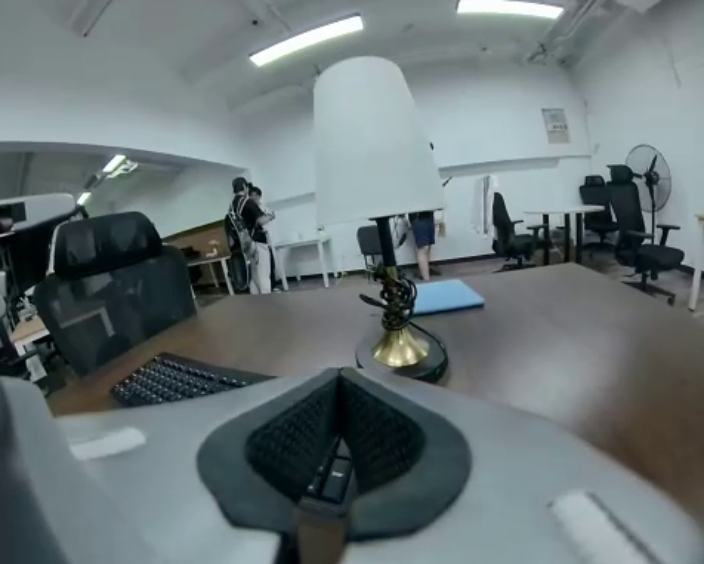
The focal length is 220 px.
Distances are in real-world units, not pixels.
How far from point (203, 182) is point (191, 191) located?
1.369ft

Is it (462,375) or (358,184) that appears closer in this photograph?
(358,184)

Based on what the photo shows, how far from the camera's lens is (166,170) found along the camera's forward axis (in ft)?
12.096

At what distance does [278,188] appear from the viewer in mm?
3672

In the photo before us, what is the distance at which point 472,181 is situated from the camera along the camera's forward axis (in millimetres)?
3109

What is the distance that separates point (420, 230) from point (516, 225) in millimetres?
1992

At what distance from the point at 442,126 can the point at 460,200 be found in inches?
47.24

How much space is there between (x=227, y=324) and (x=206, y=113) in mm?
3618

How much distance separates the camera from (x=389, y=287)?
0.963 feet

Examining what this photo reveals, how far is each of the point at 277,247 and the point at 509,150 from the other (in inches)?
163.90

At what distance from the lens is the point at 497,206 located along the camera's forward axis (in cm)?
203.5

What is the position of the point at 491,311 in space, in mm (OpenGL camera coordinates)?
(282, -64, -417)

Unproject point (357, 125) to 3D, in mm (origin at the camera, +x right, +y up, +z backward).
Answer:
(6, 147, -181)

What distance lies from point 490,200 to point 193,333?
2607 mm

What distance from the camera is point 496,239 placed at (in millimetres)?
2396

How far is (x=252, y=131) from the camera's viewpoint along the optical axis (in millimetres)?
3329

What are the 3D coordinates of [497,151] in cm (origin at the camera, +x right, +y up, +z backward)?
(232.3, 197.1, -282.3)

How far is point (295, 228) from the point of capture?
393.9 centimetres

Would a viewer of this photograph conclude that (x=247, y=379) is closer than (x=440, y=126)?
Yes

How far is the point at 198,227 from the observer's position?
4.204 m

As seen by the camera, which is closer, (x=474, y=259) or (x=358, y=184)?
(x=358, y=184)

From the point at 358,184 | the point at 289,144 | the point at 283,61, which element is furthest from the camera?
the point at 289,144

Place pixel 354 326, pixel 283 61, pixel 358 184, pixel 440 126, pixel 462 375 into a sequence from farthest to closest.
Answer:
pixel 440 126
pixel 283 61
pixel 354 326
pixel 462 375
pixel 358 184
